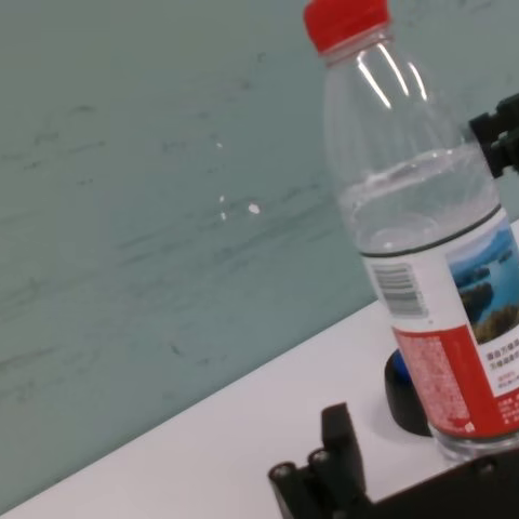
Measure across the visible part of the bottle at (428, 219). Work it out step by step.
True span ≈ 6.1 cm
Endpoints: (357, 248), (497, 193)
Apparent span = √((497 - 357)² + (248 - 193)²) = 150 px
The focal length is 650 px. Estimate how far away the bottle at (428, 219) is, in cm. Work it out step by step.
Depth = focal length × true span / apparent span = 650 × 6.1 / 150 = 26.4 cm
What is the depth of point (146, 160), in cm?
49.9
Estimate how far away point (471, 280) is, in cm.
25.9
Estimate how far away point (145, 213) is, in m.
0.503
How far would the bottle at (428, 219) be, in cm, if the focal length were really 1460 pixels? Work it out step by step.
Depth = focal length × true span / apparent span = 1460 × 6.1 / 150 = 59.4 cm
